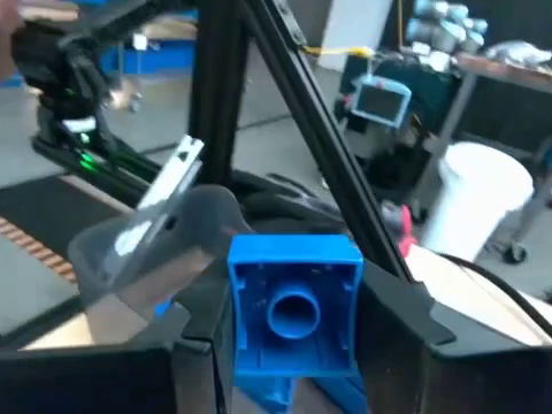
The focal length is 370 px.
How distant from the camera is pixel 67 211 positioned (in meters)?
1.774

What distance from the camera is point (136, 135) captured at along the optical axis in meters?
2.693

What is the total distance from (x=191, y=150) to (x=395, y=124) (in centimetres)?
207.1

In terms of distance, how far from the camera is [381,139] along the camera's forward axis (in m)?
2.426

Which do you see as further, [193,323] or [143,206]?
[143,206]

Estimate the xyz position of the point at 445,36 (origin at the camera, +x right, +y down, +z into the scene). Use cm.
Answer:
(91.3, -92.2, 204.9)

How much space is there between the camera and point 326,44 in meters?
4.801

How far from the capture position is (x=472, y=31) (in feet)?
8.215

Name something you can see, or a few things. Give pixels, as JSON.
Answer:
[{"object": "blue block", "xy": [294, 301]}]

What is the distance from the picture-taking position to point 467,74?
2.045 metres

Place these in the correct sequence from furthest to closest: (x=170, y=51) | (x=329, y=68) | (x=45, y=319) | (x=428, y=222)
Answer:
(x=329, y=68) → (x=170, y=51) → (x=428, y=222) → (x=45, y=319)

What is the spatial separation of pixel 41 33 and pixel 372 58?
2.051 metres

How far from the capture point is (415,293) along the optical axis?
0.082 metres

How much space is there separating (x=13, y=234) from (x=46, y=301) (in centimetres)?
47.1

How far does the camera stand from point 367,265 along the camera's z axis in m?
0.100

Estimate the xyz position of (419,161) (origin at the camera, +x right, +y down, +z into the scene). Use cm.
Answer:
(89.7, -28.5, 238.5)

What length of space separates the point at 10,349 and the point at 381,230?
0.261 m

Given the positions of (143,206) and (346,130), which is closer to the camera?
(143,206)
